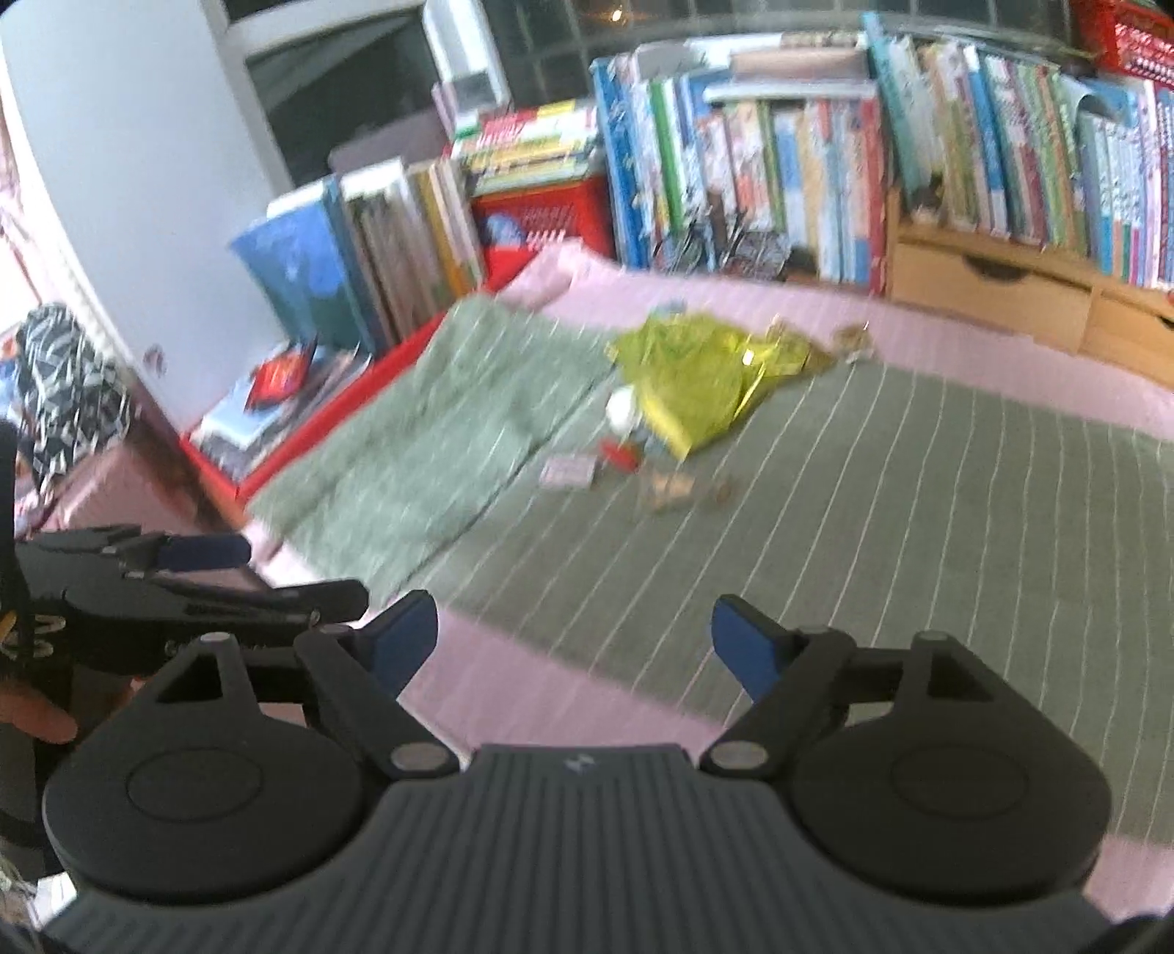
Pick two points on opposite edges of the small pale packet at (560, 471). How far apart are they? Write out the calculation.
Actual size ≈ 4.5 cm
Endpoints: (541, 471), (596, 471)
Size in pixels = 596 − 541 = 55 px
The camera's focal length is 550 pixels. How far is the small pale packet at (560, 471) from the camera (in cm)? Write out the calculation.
Distance from the camera = focal length × actual size ÷ size in pixels = 550 × 4.5 ÷ 55 = 45.0 cm
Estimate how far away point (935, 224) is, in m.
0.451
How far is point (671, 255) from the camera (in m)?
0.668
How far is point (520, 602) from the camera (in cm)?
36.5
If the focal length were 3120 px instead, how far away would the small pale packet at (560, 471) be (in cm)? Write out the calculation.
Distance from the camera = focal length × actual size ÷ size in pixels = 3120 × 4.5 ÷ 55 = 255.3 cm
